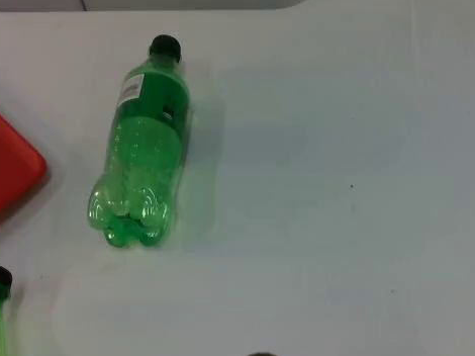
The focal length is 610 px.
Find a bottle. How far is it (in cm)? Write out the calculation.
Pixel: (133, 192)
Edge pixels: (110, 135), (184, 147)
Size in the image = sqrt((184 - 110)^2 + (147 - 135)^2) = 75 px
Physical size ≈ 6.0 cm
Distance from the camera = focal length * physical size / size in the image = 610 * 6.0 / 75 = 48.8 cm
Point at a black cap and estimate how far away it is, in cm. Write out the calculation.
Pixel: (163, 46)
Edge pixels: (152, 42), (180, 50)
Size in the image = sqrt((180 - 152)^2 + (50 - 42)^2) = 29 px
Physical size ≈ 2.8 cm
Distance from the camera = focal length * physical size / size in the image = 610 * 2.8 / 29 = 58.9 cm
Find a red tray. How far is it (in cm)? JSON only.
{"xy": [15, 167], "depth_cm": 55.1}
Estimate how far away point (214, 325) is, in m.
0.447
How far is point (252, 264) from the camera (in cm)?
48.0
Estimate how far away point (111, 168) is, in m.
0.493
